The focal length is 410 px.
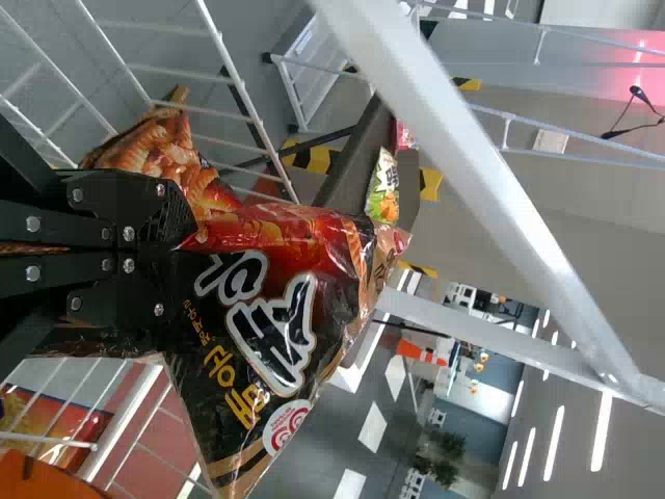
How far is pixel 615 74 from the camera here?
5.592ft

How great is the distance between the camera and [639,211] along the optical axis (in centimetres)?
138.8

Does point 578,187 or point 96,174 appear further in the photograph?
point 578,187

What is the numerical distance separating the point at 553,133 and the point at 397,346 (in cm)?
474.5

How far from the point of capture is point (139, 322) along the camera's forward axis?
0.442ft

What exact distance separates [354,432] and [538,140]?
459.3 cm

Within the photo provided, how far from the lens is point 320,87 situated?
2029 mm

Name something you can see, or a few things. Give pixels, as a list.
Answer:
- black snack bag (255, 337)

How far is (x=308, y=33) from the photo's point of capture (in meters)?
1.808

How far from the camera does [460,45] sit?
2.172m

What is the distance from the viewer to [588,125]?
1.649m

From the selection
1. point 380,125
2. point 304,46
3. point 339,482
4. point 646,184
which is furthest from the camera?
point 339,482

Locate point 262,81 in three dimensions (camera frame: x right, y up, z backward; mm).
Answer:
(-320, 710, -1746)

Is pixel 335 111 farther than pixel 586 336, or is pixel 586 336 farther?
pixel 335 111

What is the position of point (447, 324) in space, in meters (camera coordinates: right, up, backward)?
(0.079, -0.056, -0.293)

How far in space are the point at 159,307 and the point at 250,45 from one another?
1724mm

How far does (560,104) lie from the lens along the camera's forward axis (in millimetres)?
1745

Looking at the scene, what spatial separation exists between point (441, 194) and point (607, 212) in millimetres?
614
